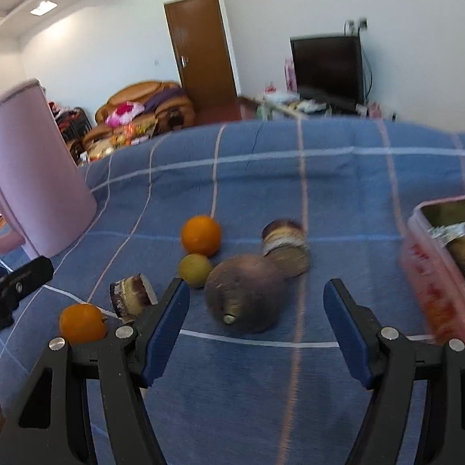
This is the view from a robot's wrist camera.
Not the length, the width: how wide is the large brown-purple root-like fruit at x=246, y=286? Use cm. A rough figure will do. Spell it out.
five centimetres

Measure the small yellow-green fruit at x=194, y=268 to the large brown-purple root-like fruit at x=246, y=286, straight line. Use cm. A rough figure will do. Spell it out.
six centimetres

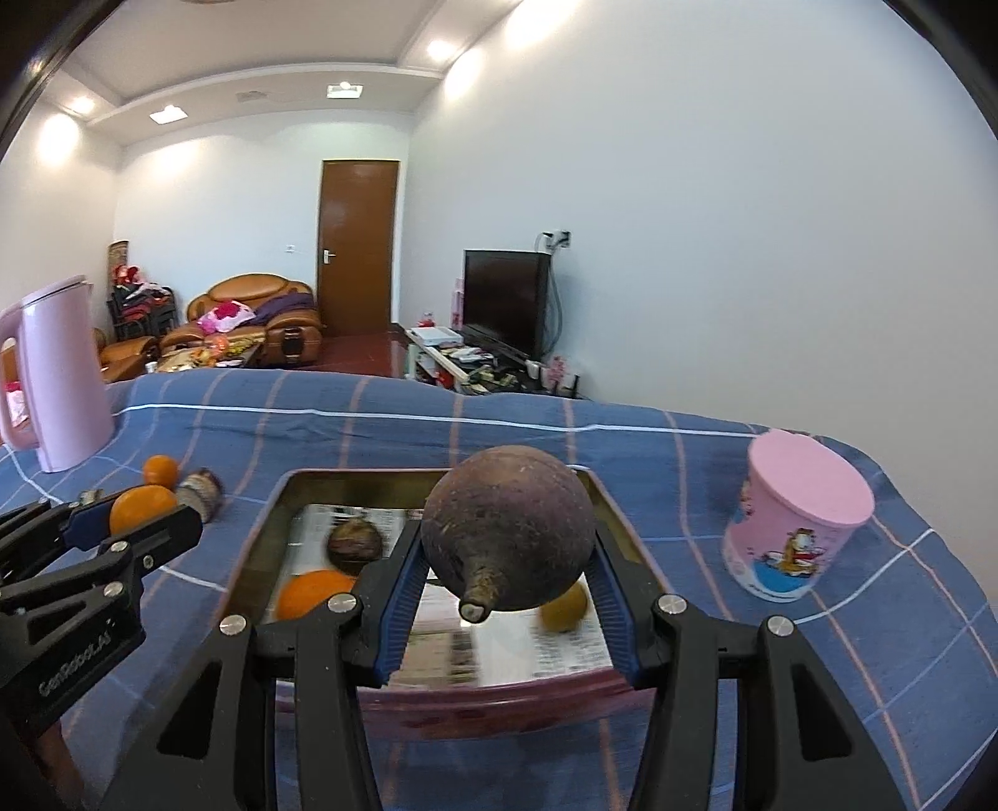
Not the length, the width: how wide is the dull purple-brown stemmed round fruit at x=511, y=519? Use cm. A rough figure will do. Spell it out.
four centimetres

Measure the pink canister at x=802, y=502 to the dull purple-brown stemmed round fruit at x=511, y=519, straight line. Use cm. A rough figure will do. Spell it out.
nineteen centimetres

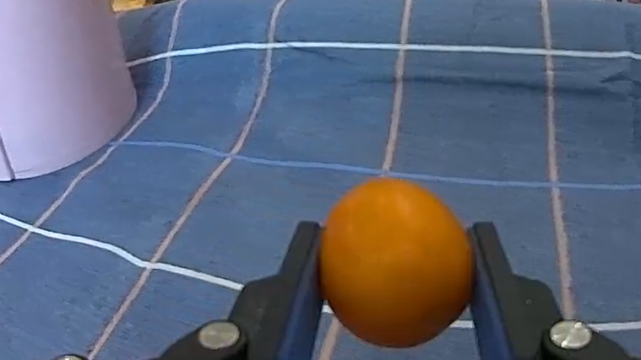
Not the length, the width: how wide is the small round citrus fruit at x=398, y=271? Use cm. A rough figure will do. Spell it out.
three centimetres

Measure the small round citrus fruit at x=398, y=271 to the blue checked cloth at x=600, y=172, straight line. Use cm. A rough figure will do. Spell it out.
twenty centimetres

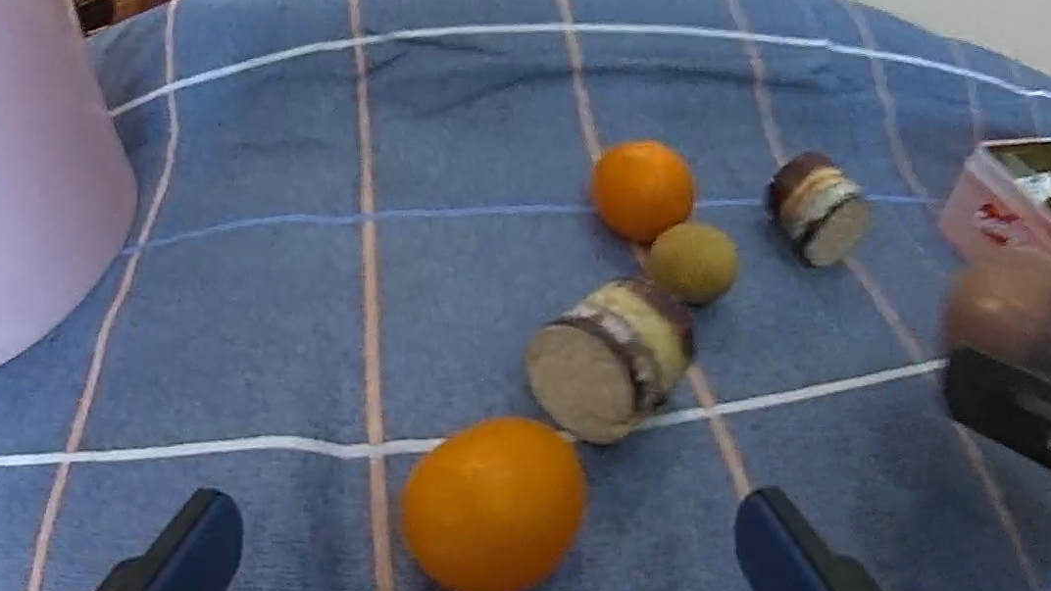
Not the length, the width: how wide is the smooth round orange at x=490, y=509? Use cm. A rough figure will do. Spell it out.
four centimetres

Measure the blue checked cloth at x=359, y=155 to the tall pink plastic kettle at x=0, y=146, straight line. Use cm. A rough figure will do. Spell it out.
thirteen centimetres

